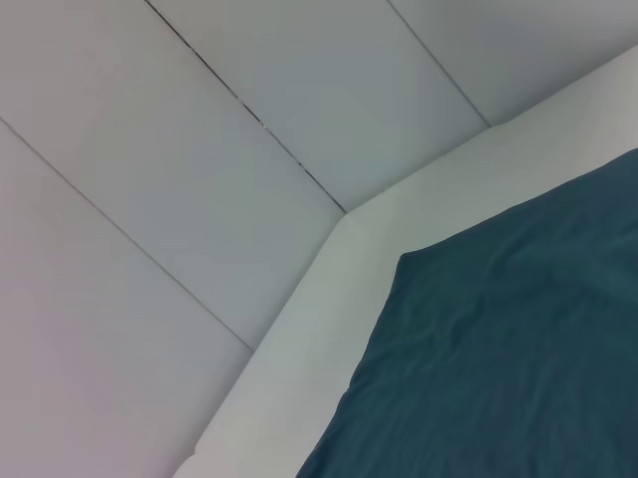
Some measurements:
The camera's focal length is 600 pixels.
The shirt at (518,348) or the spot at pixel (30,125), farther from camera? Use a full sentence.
As for the shirt at (518,348) and the spot at pixel (30,125), the farther away is the spot at pixel (30,125).
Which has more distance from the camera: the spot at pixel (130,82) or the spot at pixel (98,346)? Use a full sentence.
For the spot at pixel (98,346) versus the spot at pixel (130,82), the deeper object is the spot at pixel (130,82).
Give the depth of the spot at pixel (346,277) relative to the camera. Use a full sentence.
The estimated depth of the spot at pixel (346,277) from the camera is 98.4 cm.
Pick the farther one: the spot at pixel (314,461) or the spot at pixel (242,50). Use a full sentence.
Of the spot at pixel (314,461) and the spot at pixel (242,50), the more distant from the viewpoint is the spot at pixel (242,50).
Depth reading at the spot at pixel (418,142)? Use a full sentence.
Seen from the camera, the spot at pixel (418,142) lies at a depth of 106.7 cm.
